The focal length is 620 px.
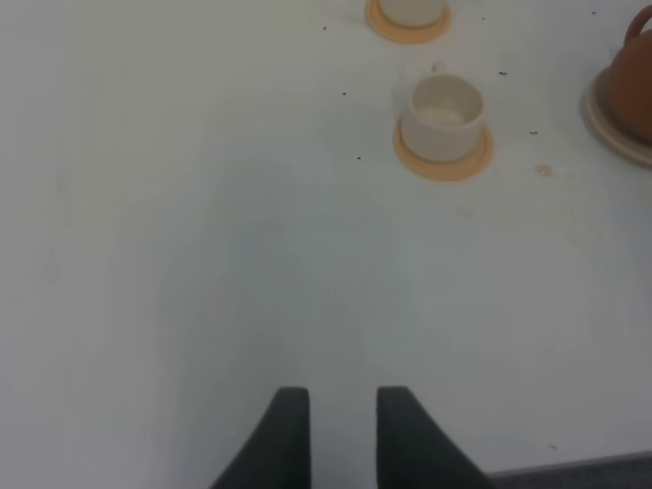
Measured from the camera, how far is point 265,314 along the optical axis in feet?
1.028

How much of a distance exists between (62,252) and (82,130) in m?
0.082

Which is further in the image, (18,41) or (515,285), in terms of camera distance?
(18,41)

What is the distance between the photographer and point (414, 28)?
40.6cm

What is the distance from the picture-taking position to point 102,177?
0.356 meters

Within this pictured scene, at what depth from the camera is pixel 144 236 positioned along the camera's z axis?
1.104 feet

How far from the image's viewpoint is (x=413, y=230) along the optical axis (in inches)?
13.20

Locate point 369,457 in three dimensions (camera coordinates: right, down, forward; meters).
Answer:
(0.020, 0.097, 0.278)

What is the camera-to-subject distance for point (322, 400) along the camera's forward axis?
0.292 m

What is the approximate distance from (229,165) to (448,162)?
0.126 meters

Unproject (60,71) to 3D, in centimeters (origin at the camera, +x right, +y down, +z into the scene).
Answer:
(-16.7, -10.7, 39.6)

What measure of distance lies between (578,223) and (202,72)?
24.1 cm

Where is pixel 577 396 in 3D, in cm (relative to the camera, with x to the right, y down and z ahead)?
(11.8, 7.3, 29.1)

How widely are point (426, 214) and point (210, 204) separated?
12.0cm

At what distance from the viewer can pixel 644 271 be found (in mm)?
322

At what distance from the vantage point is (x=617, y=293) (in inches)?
12.44

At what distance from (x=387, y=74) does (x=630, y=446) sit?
0.804 ft

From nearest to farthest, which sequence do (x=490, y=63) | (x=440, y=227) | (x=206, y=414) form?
(x=206, y=414), (x=440, y=227), (x=490, y=63)

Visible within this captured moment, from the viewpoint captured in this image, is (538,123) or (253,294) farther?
(538,123)

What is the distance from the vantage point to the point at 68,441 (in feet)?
0.935

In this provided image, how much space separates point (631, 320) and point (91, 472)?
26.5cm

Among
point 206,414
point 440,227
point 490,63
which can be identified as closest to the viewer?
point 206,414
